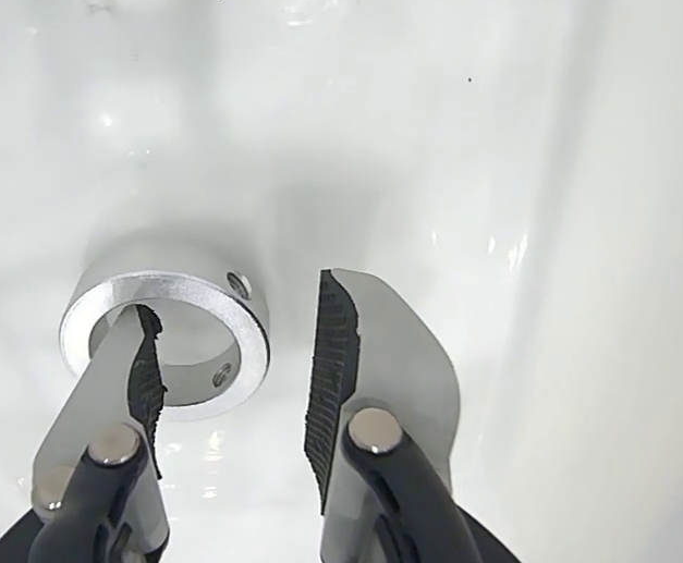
**Pixel column 647, row 482 and pixel column 190, row 78: distance, in m? Number only.**
0.216

**What distance separates pixel column 589, row 349 from the camera, in m? Number only.**
0.157

**Report the depth value at pixel column 163, row 227. Answer in m. Number only.**
0.118

**distance camera pixel column 647, row 482
Answer in m. Number only.**
0.206

**Depth of pixel column 49, row 311 from the viewer, in m? Number only.**
0.128

**In this picture, how far from the camera is pixel column 190, row 78, in m? Number only.**
0.101

